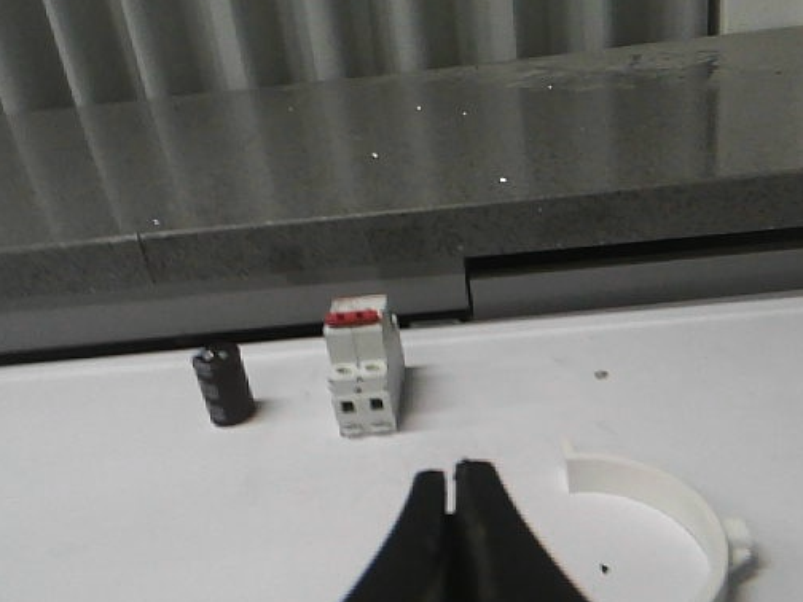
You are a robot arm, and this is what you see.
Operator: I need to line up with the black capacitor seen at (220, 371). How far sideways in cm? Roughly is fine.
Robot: To be in line with the black capacitor seen at (220, 371), the fingertips should slide 15 cm left.
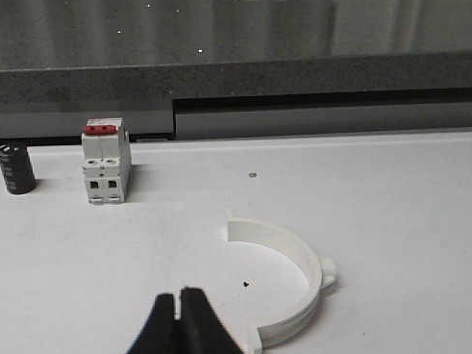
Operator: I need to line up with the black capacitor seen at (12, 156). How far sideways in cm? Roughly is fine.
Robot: To be in line with the black capacitor seen at (12, 156), the fingertips should slide 17 cm left.
